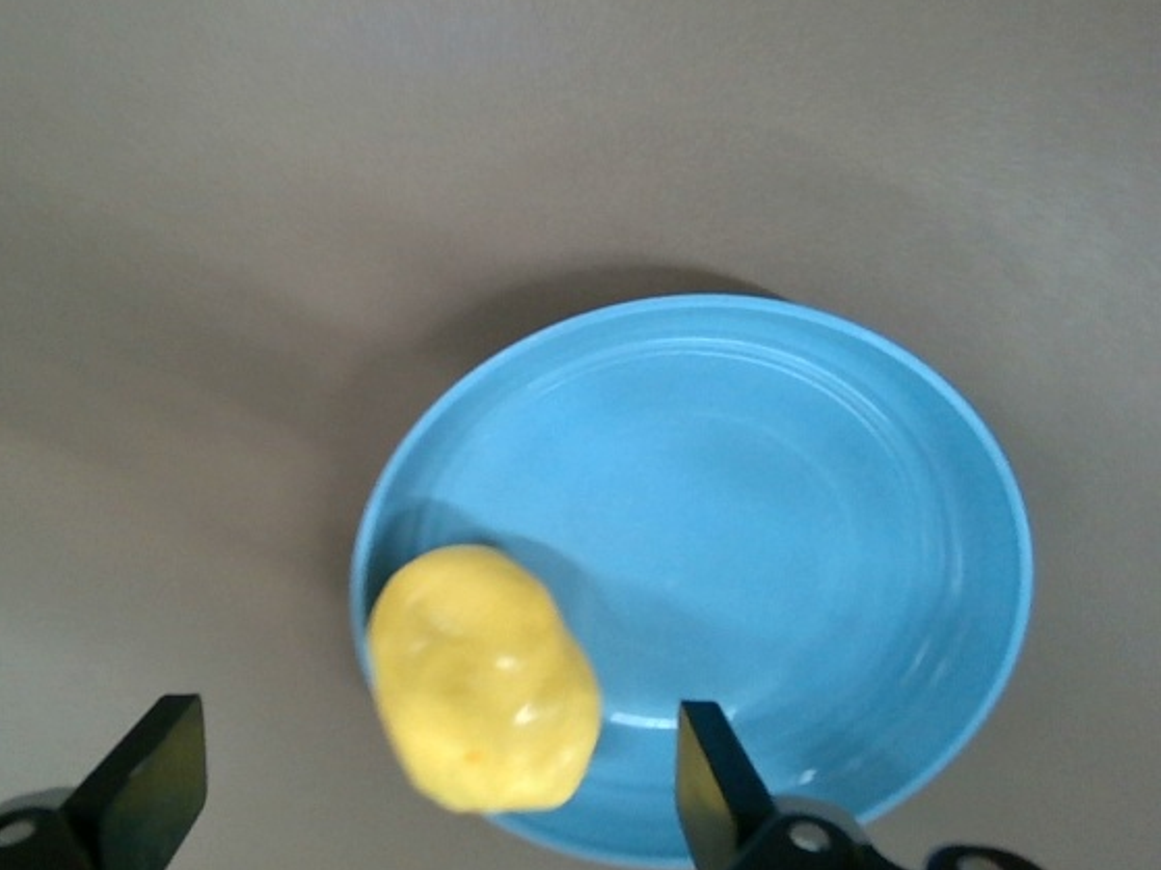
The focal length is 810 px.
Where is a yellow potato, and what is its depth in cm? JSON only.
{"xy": [482, 675], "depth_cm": 21.7}
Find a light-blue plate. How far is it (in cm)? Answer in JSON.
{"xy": [767, 526], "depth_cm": 24.8}
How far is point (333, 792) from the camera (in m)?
0.308
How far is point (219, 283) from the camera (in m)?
0.240
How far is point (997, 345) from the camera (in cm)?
23.1
